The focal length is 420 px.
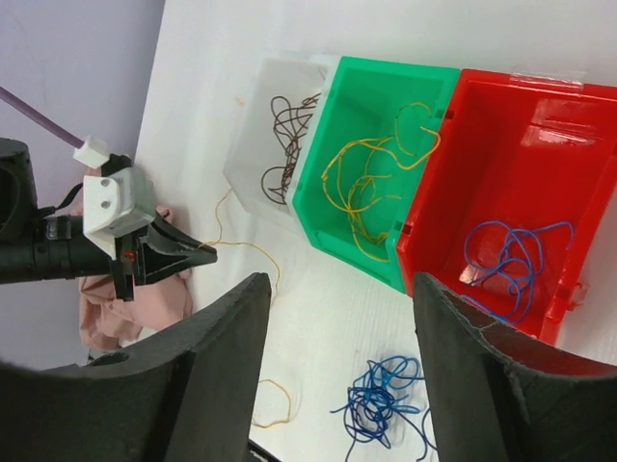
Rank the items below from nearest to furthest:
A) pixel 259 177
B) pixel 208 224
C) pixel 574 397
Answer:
pixel 574 397, pixel 259 177, pixel 208 224

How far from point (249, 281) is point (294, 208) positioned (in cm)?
26.3

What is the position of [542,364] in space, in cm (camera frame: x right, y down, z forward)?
(3.8, 2.2, 6.4)

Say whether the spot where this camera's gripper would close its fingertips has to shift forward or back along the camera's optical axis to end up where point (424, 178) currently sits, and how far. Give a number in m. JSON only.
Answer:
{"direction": "forward", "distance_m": 0.148}

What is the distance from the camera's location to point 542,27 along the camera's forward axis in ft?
1.072

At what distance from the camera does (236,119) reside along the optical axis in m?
0.598

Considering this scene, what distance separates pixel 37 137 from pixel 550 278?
78.7 cm

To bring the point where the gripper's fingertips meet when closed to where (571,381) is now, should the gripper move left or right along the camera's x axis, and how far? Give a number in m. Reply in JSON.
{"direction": "right", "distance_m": 0.018}

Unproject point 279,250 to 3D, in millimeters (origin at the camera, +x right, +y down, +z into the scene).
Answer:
(-34, 24, 508)

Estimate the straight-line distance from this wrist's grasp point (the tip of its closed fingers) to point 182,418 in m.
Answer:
0.085

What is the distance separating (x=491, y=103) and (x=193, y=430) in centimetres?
30.3

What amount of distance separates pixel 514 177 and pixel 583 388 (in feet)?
1.054

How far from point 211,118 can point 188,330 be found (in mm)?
591

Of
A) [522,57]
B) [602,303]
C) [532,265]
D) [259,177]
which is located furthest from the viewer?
[259,177]

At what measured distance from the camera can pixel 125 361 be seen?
0.074 meters

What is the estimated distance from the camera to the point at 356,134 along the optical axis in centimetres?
39.6

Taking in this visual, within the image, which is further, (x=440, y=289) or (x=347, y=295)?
(x=347, y=295)

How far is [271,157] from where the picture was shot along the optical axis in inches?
19.45

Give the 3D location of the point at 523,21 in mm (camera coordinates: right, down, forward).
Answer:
(183, -179, 339)

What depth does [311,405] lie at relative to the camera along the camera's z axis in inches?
17.59

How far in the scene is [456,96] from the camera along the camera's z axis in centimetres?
28.7

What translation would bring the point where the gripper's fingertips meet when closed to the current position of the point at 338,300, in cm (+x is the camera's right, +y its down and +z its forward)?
(2.2, 5.6, 28.8)

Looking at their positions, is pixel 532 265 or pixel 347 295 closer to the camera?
pixel 532 265

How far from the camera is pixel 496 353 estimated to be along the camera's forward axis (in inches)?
2.87

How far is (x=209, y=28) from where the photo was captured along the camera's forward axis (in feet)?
2.222

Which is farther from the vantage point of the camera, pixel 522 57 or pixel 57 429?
pixel 522 57
